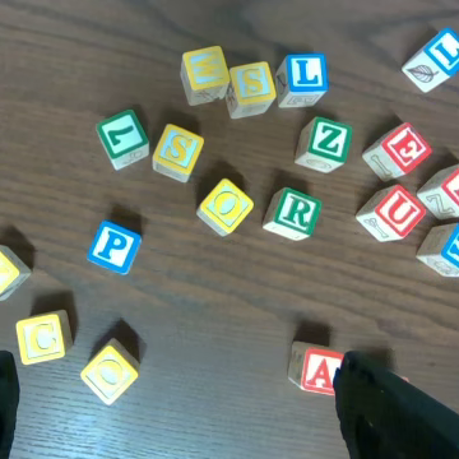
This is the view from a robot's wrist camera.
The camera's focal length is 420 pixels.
Operator check: the pale block at (x=455, y=190) left or right of TCP? -> Right
Operator check: the yellow block at (x=45, y=332) left or right of TCP? -> Left
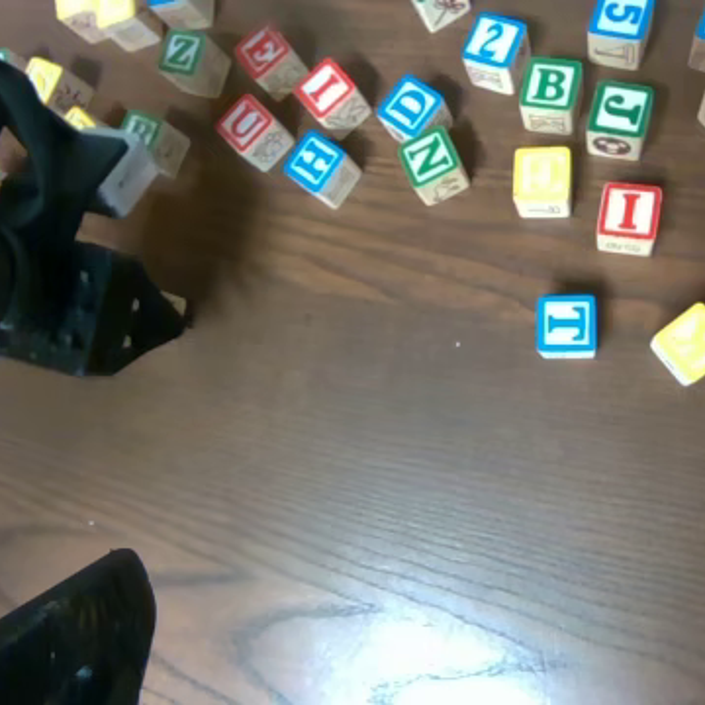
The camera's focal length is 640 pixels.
Operator check: the pale block at (x=610, y=38) left or right of TCP? -> Right
Operator check: the yellow block at (x=694, y=343) left or right of TCP? -> Right
